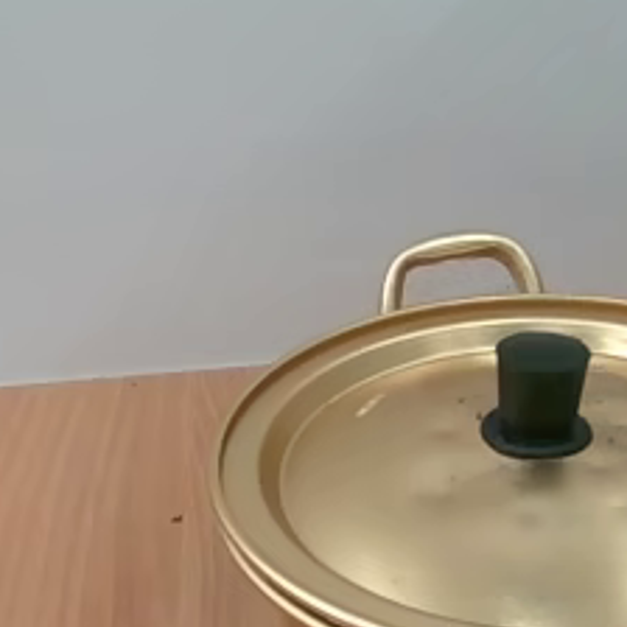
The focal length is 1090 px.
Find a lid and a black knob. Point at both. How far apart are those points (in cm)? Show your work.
Lid: pixel (491, 482), depth ≈ 26.6 cm
Black knob: pixel (541, 365), depth ≈ 26.4 cm
Gap across the image ≈ 3.1 cm
Depth gap = 26.6 - 26.4 = 0.2 cm
Distance = √(gap across the image² + depth gap²) = √(3.1² + 0.2²) = 3.1 cm
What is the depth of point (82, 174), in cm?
45.4
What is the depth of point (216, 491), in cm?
28.3
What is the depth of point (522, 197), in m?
0.46
